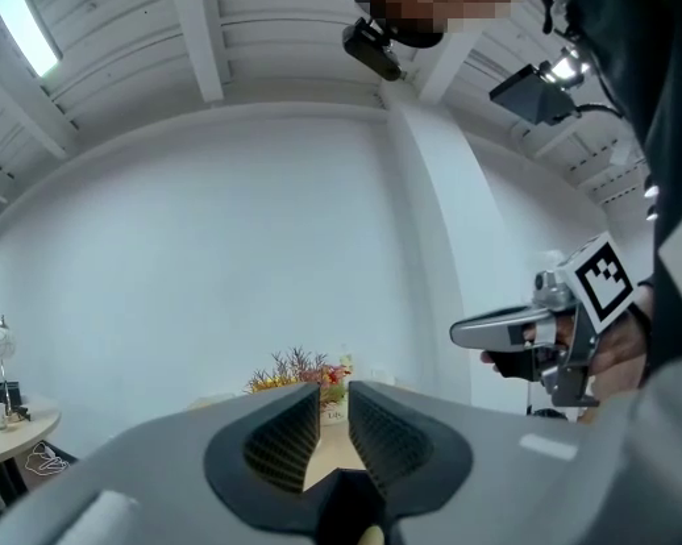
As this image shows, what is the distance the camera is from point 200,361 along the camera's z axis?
2.741ft

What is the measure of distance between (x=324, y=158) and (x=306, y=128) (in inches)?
14.32

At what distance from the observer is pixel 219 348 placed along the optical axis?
87.3 centimetres

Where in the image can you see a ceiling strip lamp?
(25, 23)

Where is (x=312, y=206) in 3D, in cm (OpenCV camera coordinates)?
(-16.7, -39.9, 115.8)

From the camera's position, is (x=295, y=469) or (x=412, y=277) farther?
(x=412, y=277)

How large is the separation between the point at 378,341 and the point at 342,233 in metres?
0.637

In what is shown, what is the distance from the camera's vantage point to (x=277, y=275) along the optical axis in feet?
3.351

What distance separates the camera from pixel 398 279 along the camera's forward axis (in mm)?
1125

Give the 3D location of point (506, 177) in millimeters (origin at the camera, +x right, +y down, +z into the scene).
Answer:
(1768, -1059, 1704)

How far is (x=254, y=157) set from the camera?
120.5 cm

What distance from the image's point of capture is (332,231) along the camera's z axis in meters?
1.135

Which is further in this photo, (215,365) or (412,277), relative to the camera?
(412,277)

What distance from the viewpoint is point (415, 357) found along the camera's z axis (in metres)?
1.028

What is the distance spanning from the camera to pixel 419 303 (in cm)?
111.1

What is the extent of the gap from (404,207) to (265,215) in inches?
34.61

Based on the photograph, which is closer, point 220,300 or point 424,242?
point 220,300

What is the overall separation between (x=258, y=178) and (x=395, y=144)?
101.1cm
